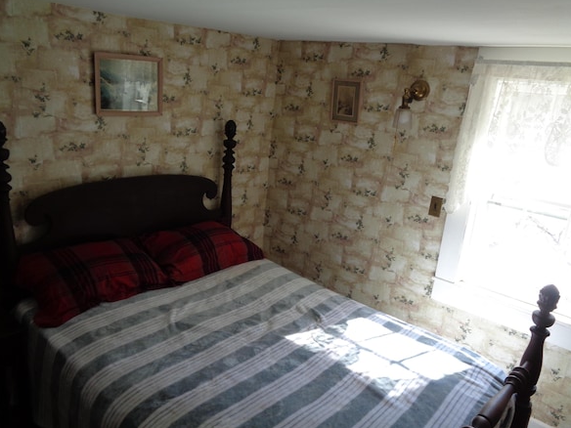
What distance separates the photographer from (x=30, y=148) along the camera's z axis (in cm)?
245

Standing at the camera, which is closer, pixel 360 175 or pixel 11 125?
pixel 11 125

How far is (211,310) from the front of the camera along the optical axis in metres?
2.49

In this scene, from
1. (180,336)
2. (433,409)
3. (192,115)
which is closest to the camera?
(433,409)

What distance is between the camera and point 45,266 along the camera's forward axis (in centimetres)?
234

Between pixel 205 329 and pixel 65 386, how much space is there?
2.16 feet

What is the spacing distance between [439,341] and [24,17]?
8.91 ft

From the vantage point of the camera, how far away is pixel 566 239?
2.50 m

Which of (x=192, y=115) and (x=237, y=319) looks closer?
(x=237, y=319)

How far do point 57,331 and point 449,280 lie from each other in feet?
7.54

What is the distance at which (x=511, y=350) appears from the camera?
2741 millimetres

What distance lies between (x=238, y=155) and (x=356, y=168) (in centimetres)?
94

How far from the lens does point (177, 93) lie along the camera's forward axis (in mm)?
3051

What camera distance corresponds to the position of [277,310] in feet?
8.38

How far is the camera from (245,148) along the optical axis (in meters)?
3.61

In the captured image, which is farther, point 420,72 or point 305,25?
point 420,72

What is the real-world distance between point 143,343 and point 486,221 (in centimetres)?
212

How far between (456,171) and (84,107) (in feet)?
7.33

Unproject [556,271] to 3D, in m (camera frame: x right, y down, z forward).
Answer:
(1.56, 0.33, 2.56)

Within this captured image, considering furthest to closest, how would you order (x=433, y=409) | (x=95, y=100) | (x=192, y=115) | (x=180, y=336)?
(x=192, y=115) > (x=95, y=100) > (x=180, y=336) > (x=433, y=409)

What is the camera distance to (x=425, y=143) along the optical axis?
293 cm

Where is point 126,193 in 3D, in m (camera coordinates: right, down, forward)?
(-0.99, -0.12, 2.81)

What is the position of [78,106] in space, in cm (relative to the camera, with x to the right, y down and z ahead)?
(-118, -61, 259)
